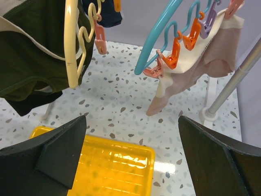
Question: Would a move to the left bring the gripper in line with the pale pink-beige underwear @ (204, 61)?
Answer: No.

Question: What distance along the pointing axis separates the jaws from the pale pink-beige underwear @ (204, 61) in centimetres? Digits only.
Answer: 26.3

